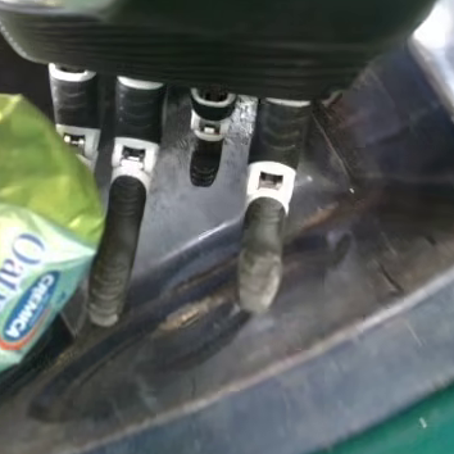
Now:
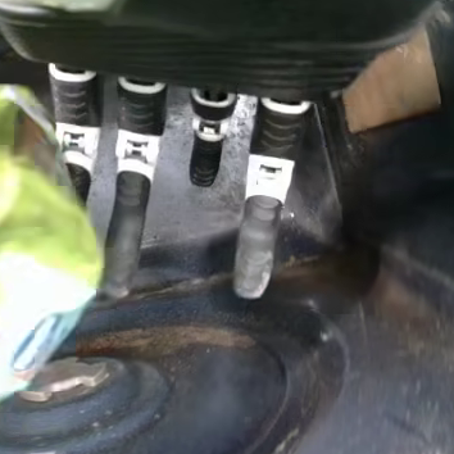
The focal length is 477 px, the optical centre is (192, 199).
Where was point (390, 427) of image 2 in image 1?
[371, 253]
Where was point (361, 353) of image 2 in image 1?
[359, 235]
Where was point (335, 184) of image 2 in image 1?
[332, 146]
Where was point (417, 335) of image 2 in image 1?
[390, 214]
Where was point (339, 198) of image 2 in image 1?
[338, 155]
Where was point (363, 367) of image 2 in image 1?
[360, 239]
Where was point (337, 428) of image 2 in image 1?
[346, 265]
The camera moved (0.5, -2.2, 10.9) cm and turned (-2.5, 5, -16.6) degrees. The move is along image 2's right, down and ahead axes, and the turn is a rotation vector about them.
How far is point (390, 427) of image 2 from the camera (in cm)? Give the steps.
Same point in image 1: (371, 253)
Lens distortion: too large to triangulate
Depth: about 10.6 cm
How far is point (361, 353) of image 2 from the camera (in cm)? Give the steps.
Same point in image 1: (359, 235)
Lens distortion: too large to triangulate
Depth: about 15.4 cm
